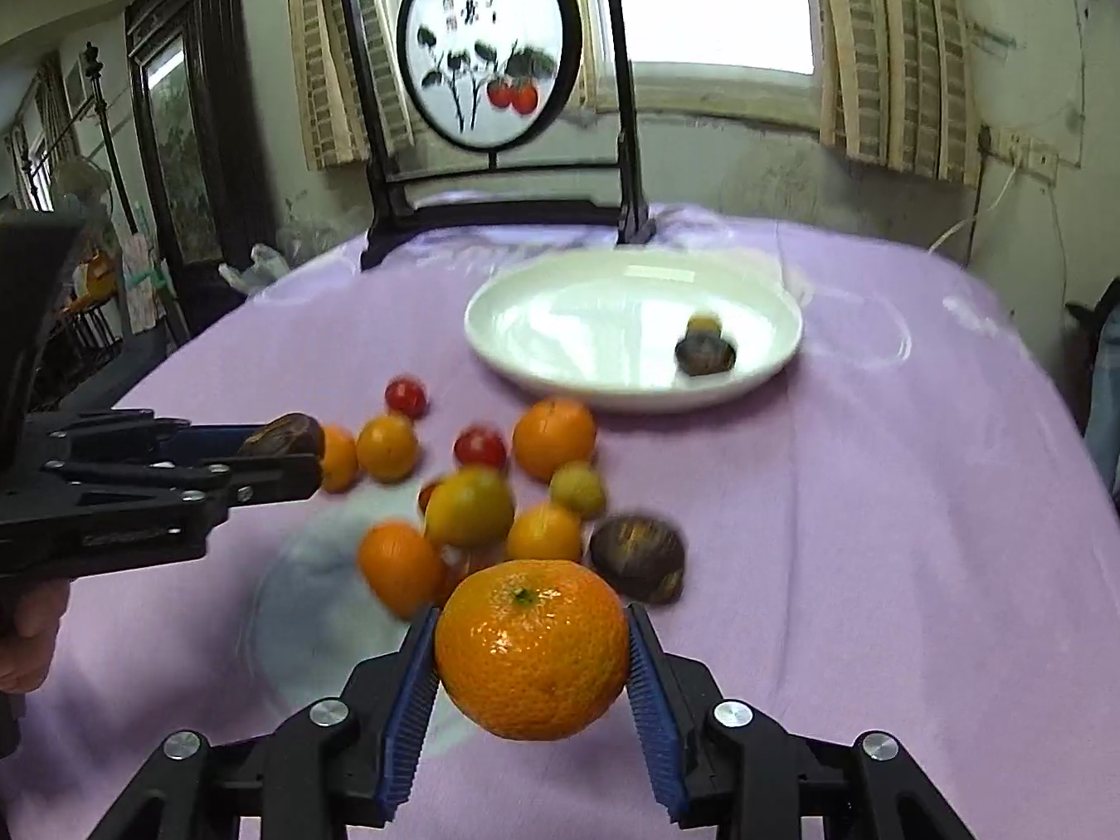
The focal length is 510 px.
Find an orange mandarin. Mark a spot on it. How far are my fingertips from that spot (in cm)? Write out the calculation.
Where the fingertips would meet: at (537, 628), depth: about 12.9 cm
Orange mandarin: at (530, 647), depth: about 9.6 cm
Forward = object depth - fingertip depth = 9.6 - 12.9 = -3.3 cm
Right of the fingertips: about -0.2 cm
Down from the fingertips: about -0.5 cm
Distance = sqrt(forward^2 + right^2 + down^2) = sqrt((-3.3)^2 + (-0.2)^2 + (-0.5)^2) = 3.3 cm
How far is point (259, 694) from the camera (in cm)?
19.8
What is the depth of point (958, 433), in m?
0.254
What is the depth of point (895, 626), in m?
0.180
